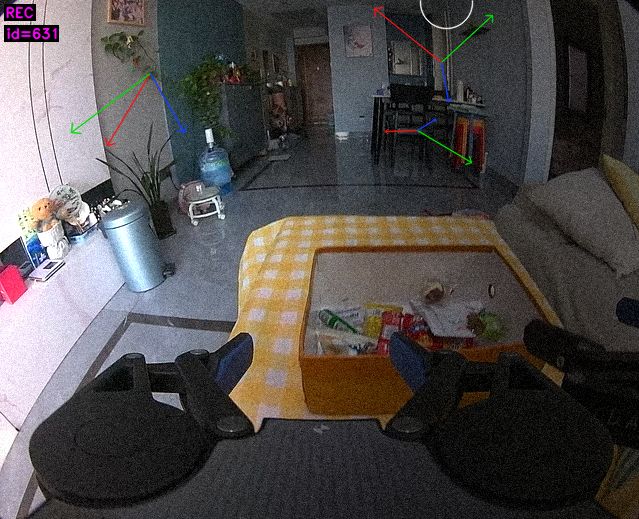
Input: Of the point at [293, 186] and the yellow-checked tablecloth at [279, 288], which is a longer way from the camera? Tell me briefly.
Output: The point at [293, 186], I'd say.
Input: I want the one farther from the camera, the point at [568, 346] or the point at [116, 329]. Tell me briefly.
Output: That would be the point at [116, 329].
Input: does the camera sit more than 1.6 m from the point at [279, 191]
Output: yes
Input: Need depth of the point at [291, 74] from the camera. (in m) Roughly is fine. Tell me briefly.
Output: It's about 4.8 m away.
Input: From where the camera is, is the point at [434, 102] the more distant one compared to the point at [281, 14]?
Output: no
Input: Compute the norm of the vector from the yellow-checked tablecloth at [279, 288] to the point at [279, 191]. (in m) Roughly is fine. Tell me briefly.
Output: My estimate is 1.9 m.
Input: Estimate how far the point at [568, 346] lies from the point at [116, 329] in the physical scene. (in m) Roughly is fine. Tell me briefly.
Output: 1.4 m
